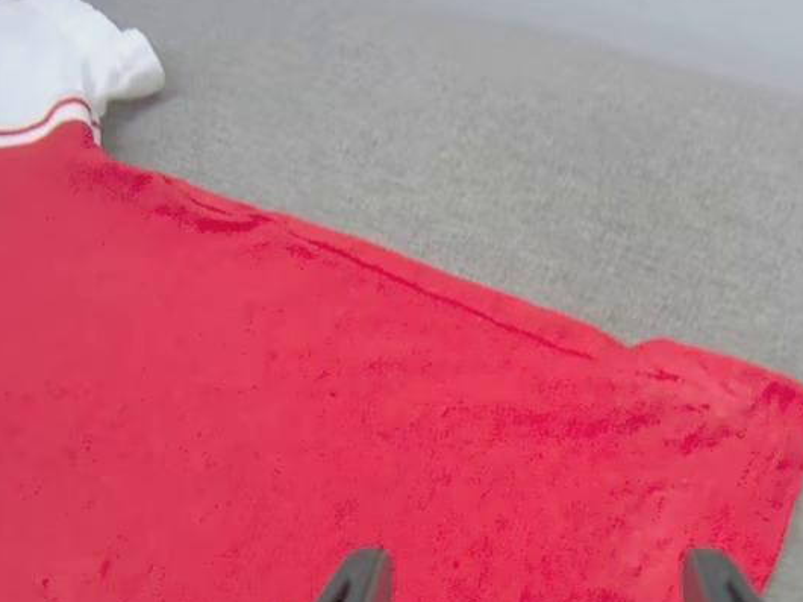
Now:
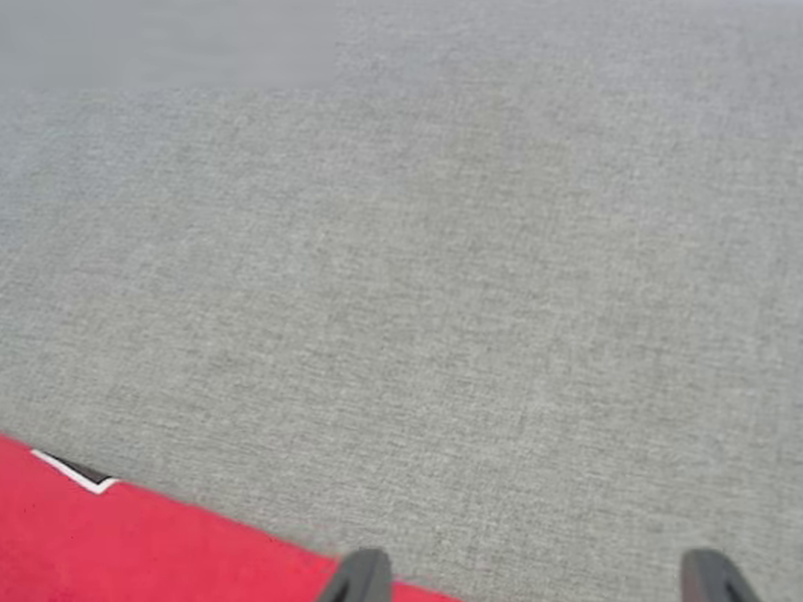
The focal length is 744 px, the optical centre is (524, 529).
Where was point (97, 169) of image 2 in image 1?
[221, 152]
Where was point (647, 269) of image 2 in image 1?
[788, 376]
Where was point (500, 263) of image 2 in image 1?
[638, 340]
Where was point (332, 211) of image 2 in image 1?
[468, 250]
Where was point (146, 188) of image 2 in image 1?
[272, 184]
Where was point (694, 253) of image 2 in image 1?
out of view
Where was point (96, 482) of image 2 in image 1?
moved
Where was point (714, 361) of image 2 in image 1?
out of view
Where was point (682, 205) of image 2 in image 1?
out of view
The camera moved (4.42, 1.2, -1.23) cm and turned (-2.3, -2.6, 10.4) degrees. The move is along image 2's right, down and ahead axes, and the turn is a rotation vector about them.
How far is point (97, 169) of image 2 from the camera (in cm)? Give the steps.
In image 1: (221, 152)
Lens distortion: small
Without the rotation = (221, 152) rotated by (2.3, 2.6, -10.4) degrees = (189, 180)
Disparity in x = 189 - 97 = 92 px
Pixels from centre = 189 - 524 = -335 px
Depth = (focal length * move right - pixels from centre * move ahead) / disparity = (744 * 4.42 - (-335) * (-1.23)) / 92 = (3288.48 - 412.05) / 92 = 2876.43 / 92 = 31.3 cm
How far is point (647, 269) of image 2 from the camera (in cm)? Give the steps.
In image 1: (788, 376)
Lens distortion: small
Without the rotation = (788, 376) rotated by (2.3, 2.6, -10.4) degrees = (794, 292)
Disparity in x = 794 - 647 = 147 px
Pixels from centre = 794 - 524 = 270 px
Depth = (focal length * move right - pixels from centre * move ahead) / disparity = (744 * 4.42 - 270 * (-1.23)) / 147 = (3288.48 - (-332.1)) / 147 = 3620.58 / 147 = 24.6 cm
